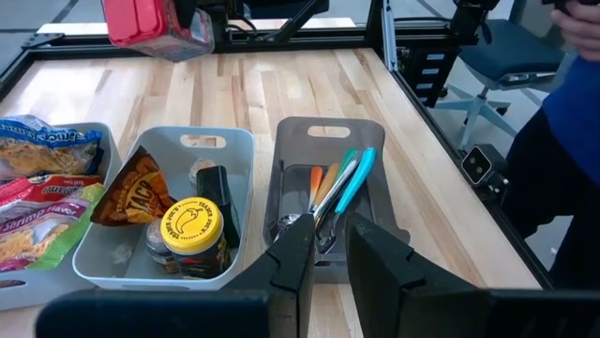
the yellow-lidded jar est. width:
4 cm.
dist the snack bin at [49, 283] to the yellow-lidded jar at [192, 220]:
15 cm.
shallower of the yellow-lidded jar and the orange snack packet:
The yellow-lidded jar.
